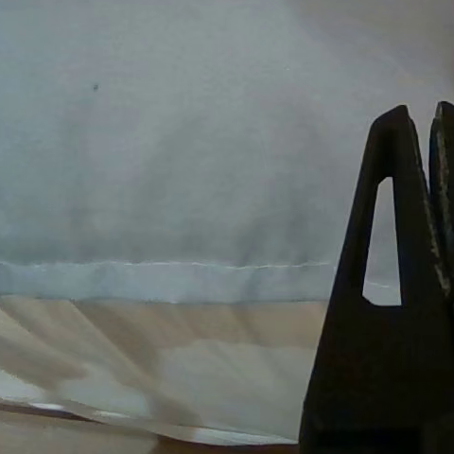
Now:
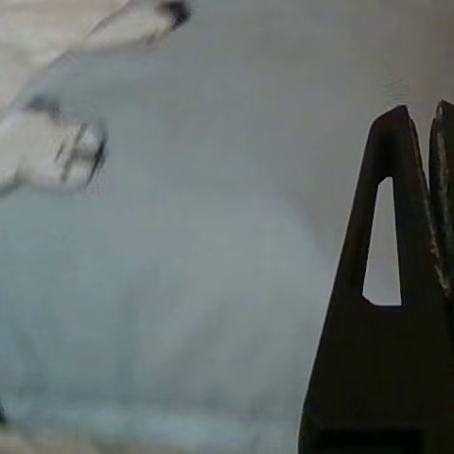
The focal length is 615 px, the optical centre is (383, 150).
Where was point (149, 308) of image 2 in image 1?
[97, 131]
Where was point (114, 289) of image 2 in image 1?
[50, 112]
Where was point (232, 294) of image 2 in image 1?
[198, 98]
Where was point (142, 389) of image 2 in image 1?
[106, 237]
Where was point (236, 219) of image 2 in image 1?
[195, 3]
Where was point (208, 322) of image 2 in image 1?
[173, 139]
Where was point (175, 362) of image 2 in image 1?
[140, 198]
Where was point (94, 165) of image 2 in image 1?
out of view
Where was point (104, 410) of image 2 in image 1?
[67, 268]
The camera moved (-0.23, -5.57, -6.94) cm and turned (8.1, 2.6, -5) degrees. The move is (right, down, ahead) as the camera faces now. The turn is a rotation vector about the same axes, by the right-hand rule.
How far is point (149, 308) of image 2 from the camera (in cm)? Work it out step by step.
Same point in image 1: (97, 131)
Lens distortion: small
With the camera's turn undone = (97, 131) rotated by (-8.1, -2.6, 5) degrees = (60, 192)
Parallax in y = 192 - 308 = -116 px
Pixels from centre = 192 - 150 = 42 px
Depth = (focal length × move down - pixels from centre × move ahead) / parallax = (615 × (-5.57) - 42 × (-6.94)) / (-116) = (-3425.55 - (-291.48)) / (-116) = -3134.07 / (-116) = 27.0 cm
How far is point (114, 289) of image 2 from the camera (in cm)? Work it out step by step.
Same point in image 1: (50, 112)
Lens distortion: small
With the camera's turn undone = (50, 112) rotated by (-8.1, -2.6, 5) degrees = (15, 168)
Parallax in y = 168 - 289 = -121 px
Pixels from centre = 168 - 150 = 18 px
Depth = (focal length × move down - pixels from centre × move ahead) / parallax = (615 × (-5.57) - 18 × (-6.94)) / (-121) = (-3425.55 - (-124.92)) / (-121) = -3300.63 / (-121) = 27.3 cm
